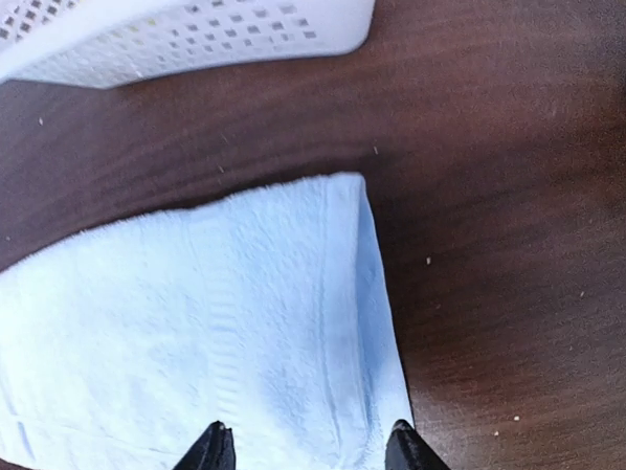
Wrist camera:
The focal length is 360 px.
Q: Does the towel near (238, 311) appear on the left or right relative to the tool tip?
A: left
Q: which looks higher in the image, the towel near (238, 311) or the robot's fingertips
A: the towel near (238, 311)
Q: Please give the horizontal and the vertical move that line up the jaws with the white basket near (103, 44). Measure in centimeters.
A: left: 9.5 centimetres, up: 12.3 centimetres
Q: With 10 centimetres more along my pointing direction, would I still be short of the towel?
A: nope
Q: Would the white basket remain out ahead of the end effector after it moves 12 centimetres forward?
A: nope
